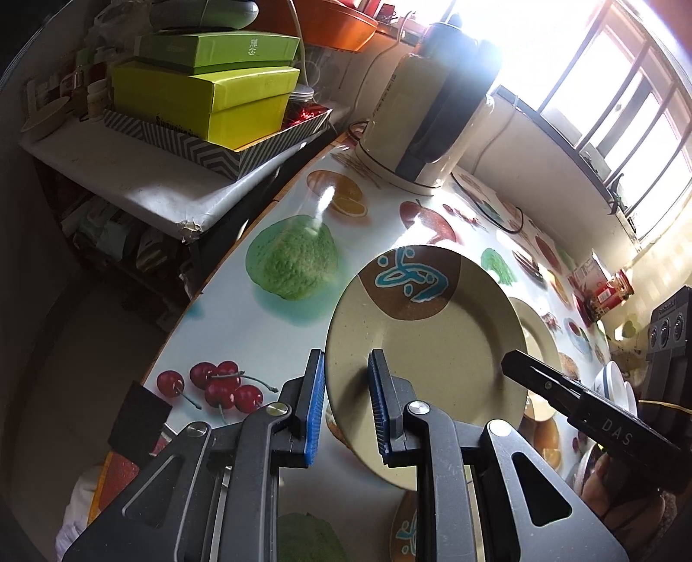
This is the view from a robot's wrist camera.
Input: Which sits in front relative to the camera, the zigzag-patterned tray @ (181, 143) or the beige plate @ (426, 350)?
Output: The beige plate, it seems.
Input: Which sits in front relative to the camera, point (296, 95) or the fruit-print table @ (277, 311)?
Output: The fruit-print table @ (277, 311), it seems.
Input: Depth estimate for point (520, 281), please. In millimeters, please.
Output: Maybe 330 mm.
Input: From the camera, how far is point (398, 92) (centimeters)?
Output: That's 25.5 cm.
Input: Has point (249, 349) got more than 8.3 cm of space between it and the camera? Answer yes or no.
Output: yes
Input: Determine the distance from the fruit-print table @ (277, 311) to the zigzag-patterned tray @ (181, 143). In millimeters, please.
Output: My estimate is 225 mm.
